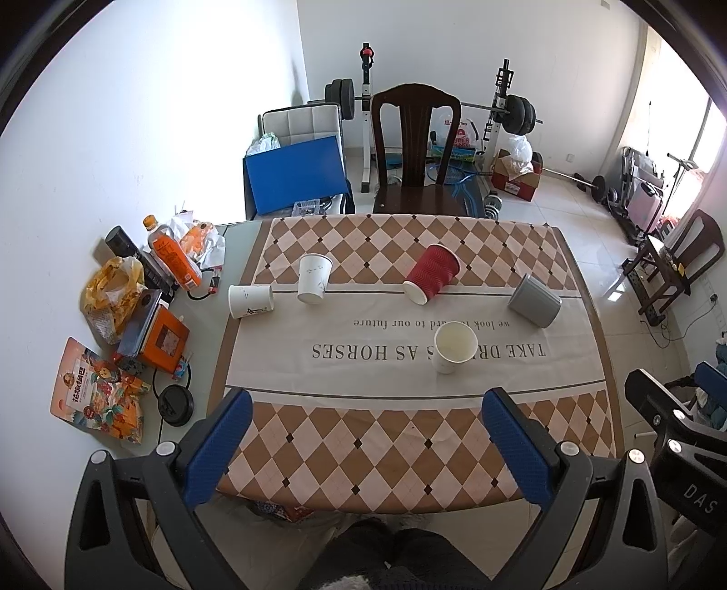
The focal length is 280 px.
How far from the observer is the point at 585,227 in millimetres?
1800

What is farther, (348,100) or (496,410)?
(348,100)

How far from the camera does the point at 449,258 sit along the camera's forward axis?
55.2 centimetres

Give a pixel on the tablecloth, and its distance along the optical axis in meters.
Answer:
[364, 363], 0.525 meters

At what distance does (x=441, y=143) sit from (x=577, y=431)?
2070mm

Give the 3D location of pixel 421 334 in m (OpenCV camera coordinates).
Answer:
(0.114, 0.055, 0.552)

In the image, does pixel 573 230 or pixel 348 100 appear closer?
pixel 348 100

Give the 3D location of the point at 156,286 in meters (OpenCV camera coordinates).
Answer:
(-0.528, -0.052, 0.562)

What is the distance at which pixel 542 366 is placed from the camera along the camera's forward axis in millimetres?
495

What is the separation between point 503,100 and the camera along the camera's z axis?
146.7 cm

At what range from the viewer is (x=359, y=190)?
2.003 meters

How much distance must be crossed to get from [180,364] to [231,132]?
0.950m

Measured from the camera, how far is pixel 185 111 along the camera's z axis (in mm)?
580

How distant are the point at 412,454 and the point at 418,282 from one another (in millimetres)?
324

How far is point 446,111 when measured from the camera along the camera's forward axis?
169.9 centimetres

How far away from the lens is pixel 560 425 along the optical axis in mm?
423

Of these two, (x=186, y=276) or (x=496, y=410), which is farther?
(x=186, y=276)

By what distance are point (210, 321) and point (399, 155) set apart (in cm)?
225.8
